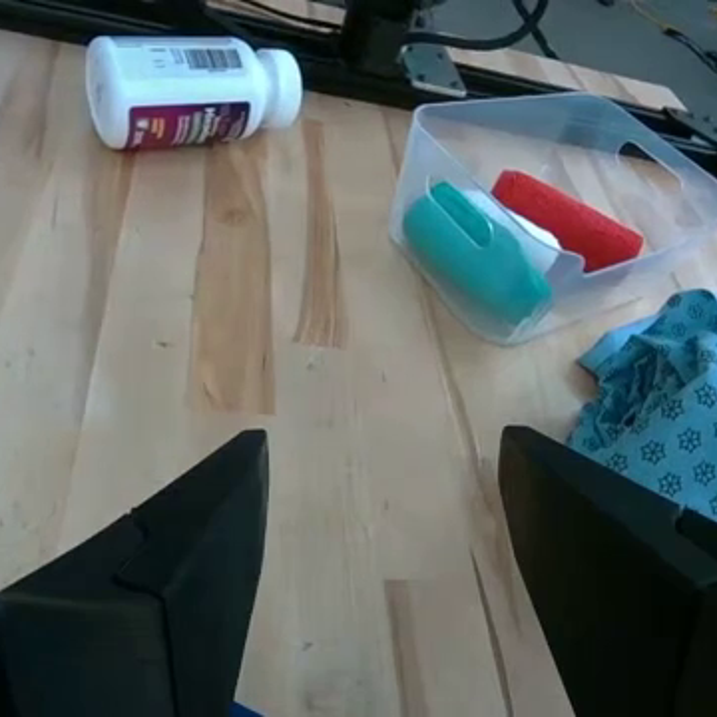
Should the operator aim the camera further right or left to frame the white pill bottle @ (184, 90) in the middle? left
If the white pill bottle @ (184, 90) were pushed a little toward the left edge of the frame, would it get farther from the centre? yes
